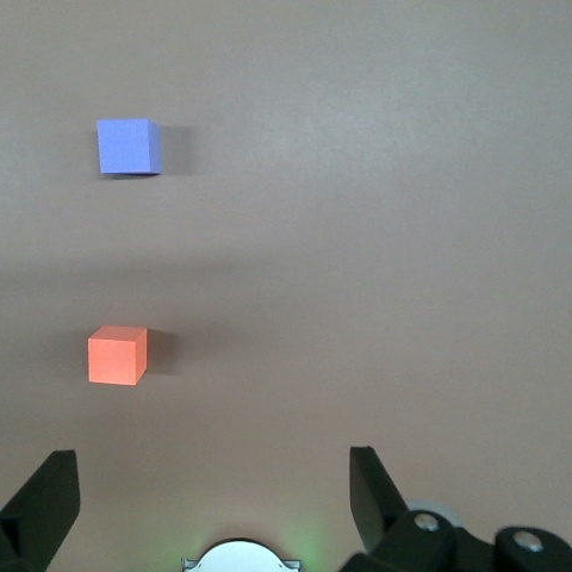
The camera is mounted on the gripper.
Question: How far do the fingertips need to slide left or right to match up with the blue block (inches)? Positive means right.
Answer: -4.7

Question: What is the projected distance from the fingertips to the blue block along the approach direction (inches)?
Answer: 15.4

Question: wrist cam: the blue block above or below the jaws' center line, how far
Use inches. Use signs: + is up.
Answer: 7.2

